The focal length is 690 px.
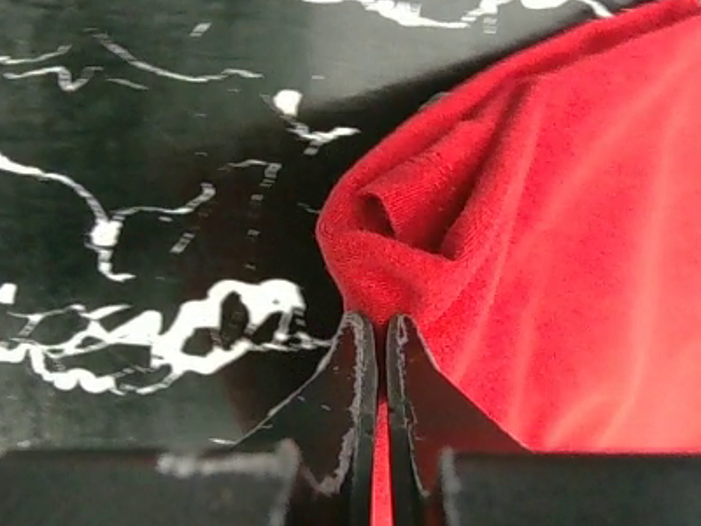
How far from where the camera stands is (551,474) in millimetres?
33

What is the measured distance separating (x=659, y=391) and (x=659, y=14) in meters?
0.152

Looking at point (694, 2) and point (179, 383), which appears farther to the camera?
point (694, 2)

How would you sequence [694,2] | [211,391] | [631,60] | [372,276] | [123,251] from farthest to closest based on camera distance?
[694,2] → [631,60] → [211,391] → [123,251] → [372,276]

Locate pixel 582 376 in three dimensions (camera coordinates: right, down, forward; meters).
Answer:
(0.084, 0.041, 0.244)

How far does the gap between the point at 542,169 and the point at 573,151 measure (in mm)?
15

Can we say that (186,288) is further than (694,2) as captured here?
No

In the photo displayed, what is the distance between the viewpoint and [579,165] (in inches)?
8.60

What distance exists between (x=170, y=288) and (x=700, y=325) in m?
0.225

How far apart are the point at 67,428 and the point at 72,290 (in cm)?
3.7

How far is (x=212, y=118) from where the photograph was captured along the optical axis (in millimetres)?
175

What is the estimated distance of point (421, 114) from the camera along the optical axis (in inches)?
7.51

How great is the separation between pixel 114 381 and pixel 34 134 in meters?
0.065

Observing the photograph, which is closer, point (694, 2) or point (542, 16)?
point (542, 16)

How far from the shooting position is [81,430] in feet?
0.589

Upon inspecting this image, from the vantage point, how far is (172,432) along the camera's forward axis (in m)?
0.194

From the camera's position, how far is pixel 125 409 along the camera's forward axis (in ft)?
0.605

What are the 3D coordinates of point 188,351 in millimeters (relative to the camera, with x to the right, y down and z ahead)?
(-44, 24, 189)

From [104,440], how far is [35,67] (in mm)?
95

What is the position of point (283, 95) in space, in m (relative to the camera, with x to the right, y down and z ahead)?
(-0.018, -0.045, 0.183)

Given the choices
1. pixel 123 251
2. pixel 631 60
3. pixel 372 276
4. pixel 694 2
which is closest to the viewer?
pixel 372 276

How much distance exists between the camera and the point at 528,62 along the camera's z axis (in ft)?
0.711

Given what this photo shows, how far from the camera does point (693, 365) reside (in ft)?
0.964
